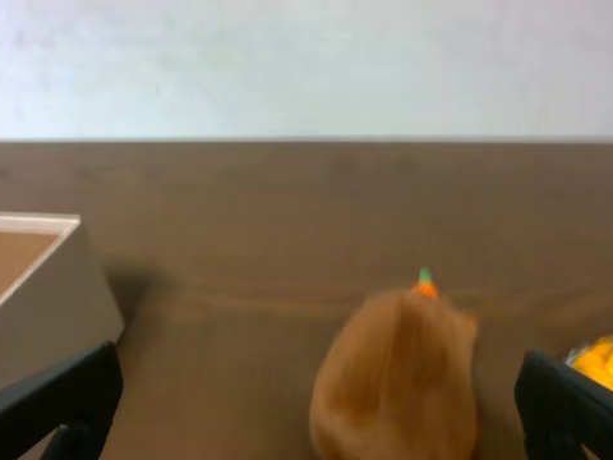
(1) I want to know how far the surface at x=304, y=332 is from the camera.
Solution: Somewhere near 314 mm.
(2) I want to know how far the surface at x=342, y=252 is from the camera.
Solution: Somewhere near 392 mm.
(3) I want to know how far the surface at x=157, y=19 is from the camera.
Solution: Somewhere near 526 mm.
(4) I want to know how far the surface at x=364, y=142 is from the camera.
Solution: Somewhere near 594 mm.
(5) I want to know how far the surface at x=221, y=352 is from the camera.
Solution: Somewhere near 302 mm.
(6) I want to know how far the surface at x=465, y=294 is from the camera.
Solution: Somewhere near 341 mm.
